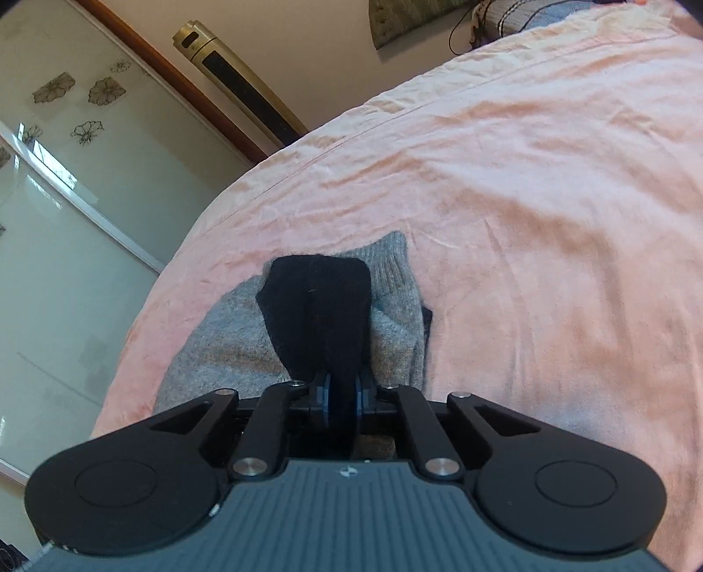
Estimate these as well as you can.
Is the spot at pixel (267, 68) less than 70 cm away from where the picture was taken? True or false?

False

what depth is the spot at pixel (298, 216) at

34.4 cm, roughly.

How far from the camera would you say the spot at pixel (172, 309) is?

That's 45.1 cm.

What's the depth to the spot at pixel (533, 446)?

I'd estimate 5.9 cm.

need distance the spot at pixel (298, 216) to the spot at pixel (533, 446)

About 32.3 cm, straight-line.

If I'm looking through this camera, how far away is the spot at pixel (436, 94)?

I'd estimate 32.5 cm.

Let me know the depth of the spot at pixel (561, 108).

18.2 cm, roughly.

Is the spot at pixel (315, 220) less than 71 cm out from the lens? True or false?

True

